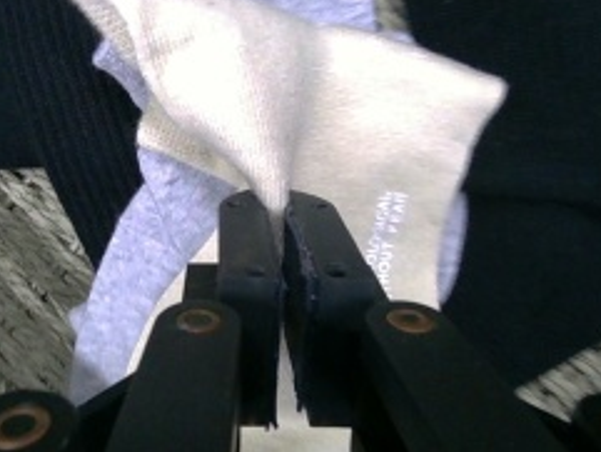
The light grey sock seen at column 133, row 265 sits 12.4 centimeters from the camera.
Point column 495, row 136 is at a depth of 14.2 centimeters.
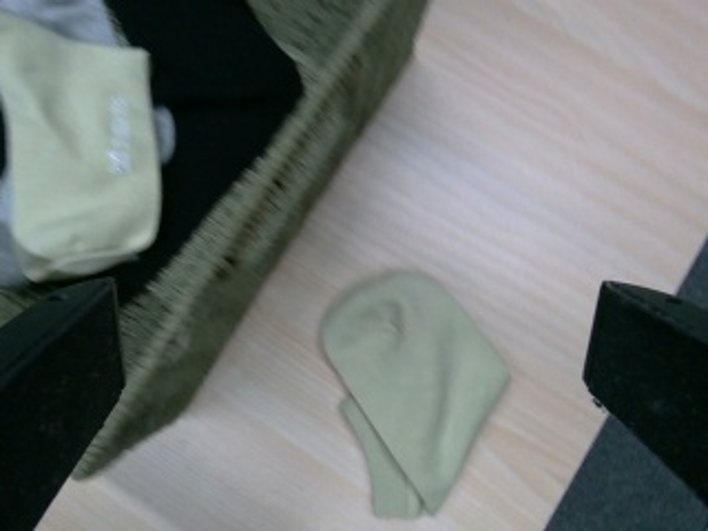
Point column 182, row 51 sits 27.1 centimeters from the camera.
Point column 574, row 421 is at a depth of 27.5 centimeters.
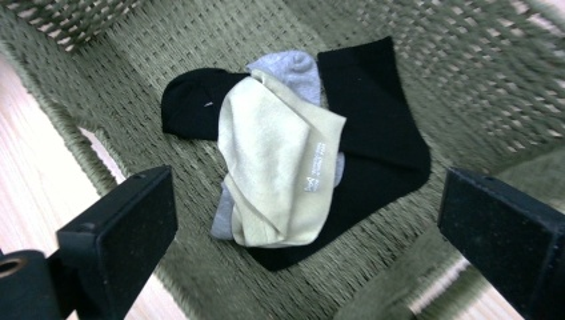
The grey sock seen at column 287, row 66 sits 26.9 centimeters from the camera.
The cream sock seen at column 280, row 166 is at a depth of 23.1 centimeters.
